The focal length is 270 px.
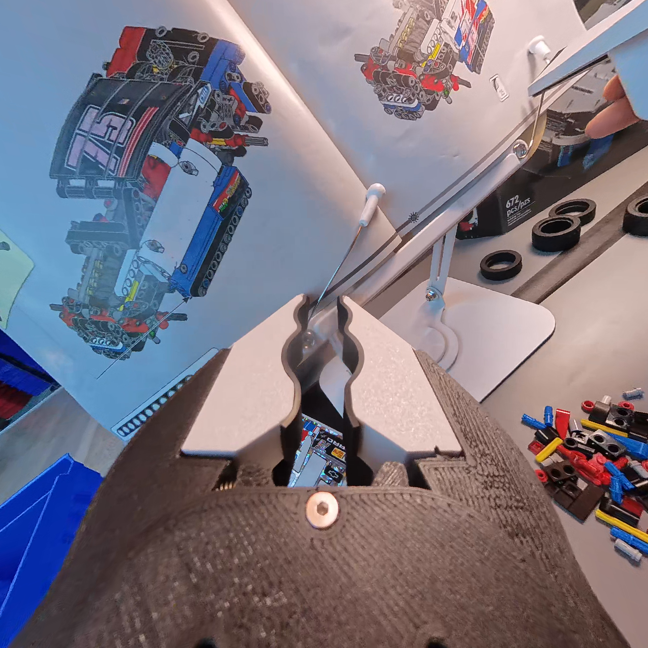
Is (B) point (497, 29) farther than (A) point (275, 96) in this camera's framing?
Yes

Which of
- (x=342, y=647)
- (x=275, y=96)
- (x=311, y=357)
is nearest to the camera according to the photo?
(x=342, y=647)

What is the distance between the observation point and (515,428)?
0.22m

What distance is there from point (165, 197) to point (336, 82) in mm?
113

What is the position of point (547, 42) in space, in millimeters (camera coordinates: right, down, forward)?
(167, -209, 202)

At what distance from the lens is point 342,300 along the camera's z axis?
0.411 feet

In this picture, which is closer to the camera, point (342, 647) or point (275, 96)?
point (342, 647)

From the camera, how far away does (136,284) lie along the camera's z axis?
0.14 meters

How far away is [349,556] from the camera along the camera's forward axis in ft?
0.15

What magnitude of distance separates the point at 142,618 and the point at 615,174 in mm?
559

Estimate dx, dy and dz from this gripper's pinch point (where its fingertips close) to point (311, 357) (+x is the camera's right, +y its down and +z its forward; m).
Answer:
(-0.019, 0.064, 0.245)

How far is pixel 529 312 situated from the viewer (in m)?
0.28

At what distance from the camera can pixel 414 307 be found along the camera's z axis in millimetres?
356

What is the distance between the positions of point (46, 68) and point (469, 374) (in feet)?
1.11

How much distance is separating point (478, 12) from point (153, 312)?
0.28 m

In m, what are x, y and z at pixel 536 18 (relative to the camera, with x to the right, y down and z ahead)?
(0.156, -0.223, 0.199)

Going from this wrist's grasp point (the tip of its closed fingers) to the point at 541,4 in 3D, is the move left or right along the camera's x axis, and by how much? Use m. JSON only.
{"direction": "right", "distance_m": 0.161}

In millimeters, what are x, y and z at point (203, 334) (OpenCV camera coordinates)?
(-66, 6, 148)

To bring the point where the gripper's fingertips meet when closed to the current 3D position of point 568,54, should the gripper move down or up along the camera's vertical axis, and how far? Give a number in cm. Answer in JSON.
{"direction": "up", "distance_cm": 14.7}

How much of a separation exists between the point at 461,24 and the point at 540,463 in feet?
0.98

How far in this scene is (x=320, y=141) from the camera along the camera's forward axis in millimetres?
145

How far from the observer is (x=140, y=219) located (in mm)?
133

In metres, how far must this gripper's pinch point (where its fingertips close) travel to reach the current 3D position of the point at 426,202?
0.09

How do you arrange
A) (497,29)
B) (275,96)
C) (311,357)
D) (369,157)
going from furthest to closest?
1. (311,357)
2. (497,29)
3. (369,157)
4. (275,96)

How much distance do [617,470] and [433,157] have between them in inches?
8.91

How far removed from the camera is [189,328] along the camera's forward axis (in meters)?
0.15

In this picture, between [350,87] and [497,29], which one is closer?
[350,87]
